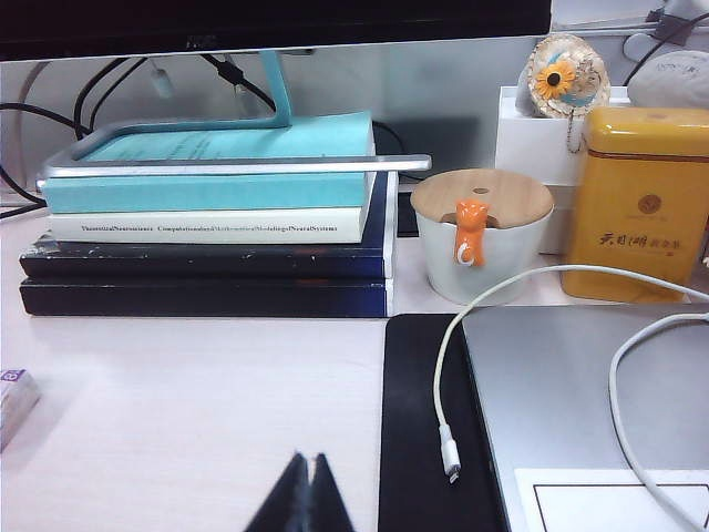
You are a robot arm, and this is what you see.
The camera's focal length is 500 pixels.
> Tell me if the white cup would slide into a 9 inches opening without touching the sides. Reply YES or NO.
YES
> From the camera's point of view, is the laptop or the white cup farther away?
the white cup
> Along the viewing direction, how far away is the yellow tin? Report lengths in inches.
13.6 inches
